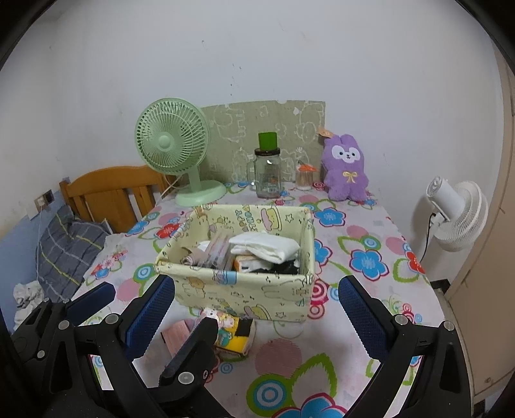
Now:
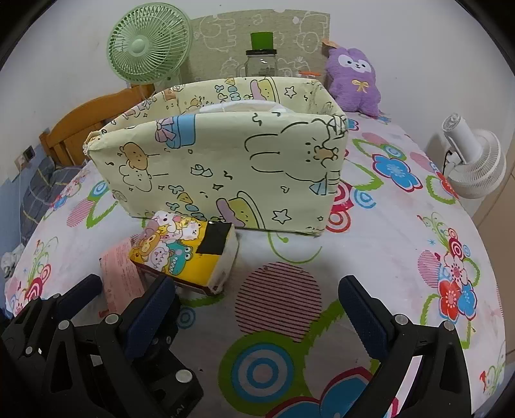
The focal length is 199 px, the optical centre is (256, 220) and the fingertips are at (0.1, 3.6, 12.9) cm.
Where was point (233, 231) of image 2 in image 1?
[253, 322]
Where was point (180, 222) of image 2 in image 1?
[222, 316]
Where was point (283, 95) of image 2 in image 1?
[284, 220]
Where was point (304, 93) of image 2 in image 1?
[298, 218]
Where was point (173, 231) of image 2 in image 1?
[218, 322]
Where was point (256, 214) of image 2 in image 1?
[266, 313]
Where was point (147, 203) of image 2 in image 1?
[198, 302]
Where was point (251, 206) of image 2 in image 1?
[264, 310]
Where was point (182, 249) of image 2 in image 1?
[226, 333]
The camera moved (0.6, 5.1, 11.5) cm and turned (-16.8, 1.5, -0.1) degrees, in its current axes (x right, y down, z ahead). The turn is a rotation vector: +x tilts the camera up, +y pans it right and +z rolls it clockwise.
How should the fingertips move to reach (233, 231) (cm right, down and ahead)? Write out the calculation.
Match in image 1: (253, 322)
Lens distortion: too large to triangulate
Depth ≈ 13.7 cm
Right of the camera = (x - centre x) · depth / focal length = (233 - 256) · 13.7 / 199 = -1.6 cm
Down from the camera = (y - centre y) · depth / focal length = (231 - 220) · 13.7 / 199 = 0.8 cm
From the fingertips = (right, down, depth) - fingertips = (-1.6, 0.8, 13.7) - (0.1, 3.6, 12.9) = (-1.7, -2.8, 0.8) cm
Is that point where the fingertips would close? no
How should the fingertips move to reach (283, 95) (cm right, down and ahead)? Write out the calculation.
Match in image 1: (284, 220)
Lens distortion: too large to triangulate
Depth ≈ 19.3 cm
Right of the camera ≈ 3.1 cm
Down from the camera ≈ -14.4 cm
From the fingertips = (right, down, depth) - fingertips = (3.1, -14.4, 19.3) - (0.1, 3.6, 12.9) = (3.0, -18.0, 6.4) cm
Is that point where the fingertips would close? no
